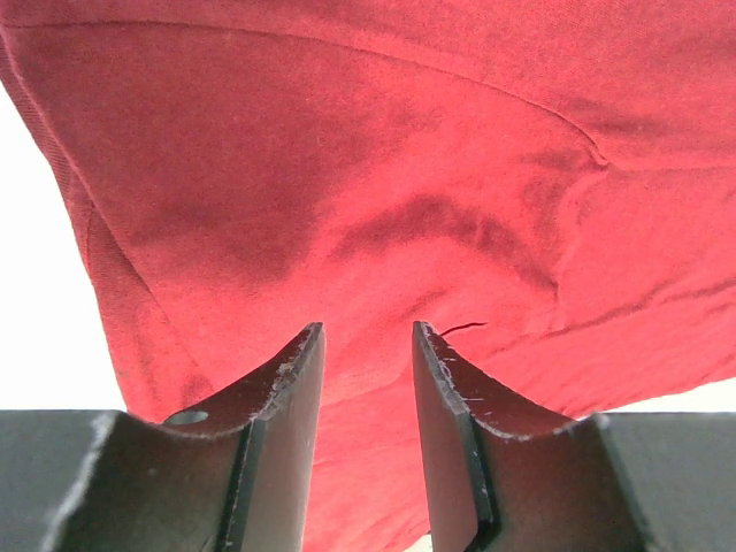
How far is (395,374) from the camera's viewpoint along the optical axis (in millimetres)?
234

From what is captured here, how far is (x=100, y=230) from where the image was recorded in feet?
0.467

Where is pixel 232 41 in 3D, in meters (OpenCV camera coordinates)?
(-0.043, -0.070, 0.131)

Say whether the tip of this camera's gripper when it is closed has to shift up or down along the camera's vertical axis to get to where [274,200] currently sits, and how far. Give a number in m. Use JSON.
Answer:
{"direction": "up", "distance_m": 0.046}

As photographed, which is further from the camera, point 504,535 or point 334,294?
point 334,294

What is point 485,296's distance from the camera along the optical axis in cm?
22.4

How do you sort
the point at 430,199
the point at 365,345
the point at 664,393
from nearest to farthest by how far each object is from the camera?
the point at 430,199
the point at 365,345
the point at 664,393

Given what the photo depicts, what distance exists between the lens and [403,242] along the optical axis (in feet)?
0.625

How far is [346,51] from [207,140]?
0.053 m

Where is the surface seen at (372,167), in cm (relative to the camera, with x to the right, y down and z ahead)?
(-0.2, -4.2, 16.8)

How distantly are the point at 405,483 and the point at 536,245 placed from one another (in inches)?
7.95

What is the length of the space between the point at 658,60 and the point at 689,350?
24.3 cm

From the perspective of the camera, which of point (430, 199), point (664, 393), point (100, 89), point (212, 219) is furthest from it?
point (664, 393)

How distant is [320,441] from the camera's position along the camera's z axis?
0.257 meters

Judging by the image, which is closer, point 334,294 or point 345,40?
point 345,40

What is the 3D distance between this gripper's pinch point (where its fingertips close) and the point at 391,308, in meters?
0.058

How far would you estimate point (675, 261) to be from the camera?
0.880 feet

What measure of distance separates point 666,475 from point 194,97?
0.145 meters

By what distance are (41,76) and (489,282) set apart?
183 millimetres

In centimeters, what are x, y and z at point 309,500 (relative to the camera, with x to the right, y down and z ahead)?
(-4.5, 14.5, 29.4)

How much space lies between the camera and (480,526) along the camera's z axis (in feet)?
0.224

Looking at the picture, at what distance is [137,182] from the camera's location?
0.139m

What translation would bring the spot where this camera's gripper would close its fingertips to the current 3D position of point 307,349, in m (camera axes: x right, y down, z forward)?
(-0.017, 0.000, -0.031)

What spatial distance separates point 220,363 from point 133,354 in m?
0.033

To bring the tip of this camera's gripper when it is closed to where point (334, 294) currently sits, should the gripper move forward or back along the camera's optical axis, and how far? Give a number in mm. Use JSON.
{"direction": "forward", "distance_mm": 42}

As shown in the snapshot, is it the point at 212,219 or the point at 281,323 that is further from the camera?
the point at 281,323

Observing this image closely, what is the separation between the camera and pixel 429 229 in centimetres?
19.2
